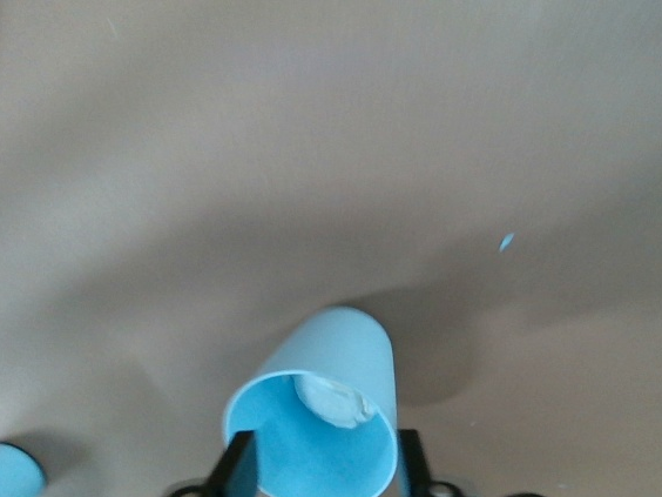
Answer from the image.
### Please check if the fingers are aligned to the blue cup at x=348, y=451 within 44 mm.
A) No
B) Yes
B

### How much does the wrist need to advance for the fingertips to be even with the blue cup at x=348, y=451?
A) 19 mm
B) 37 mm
B

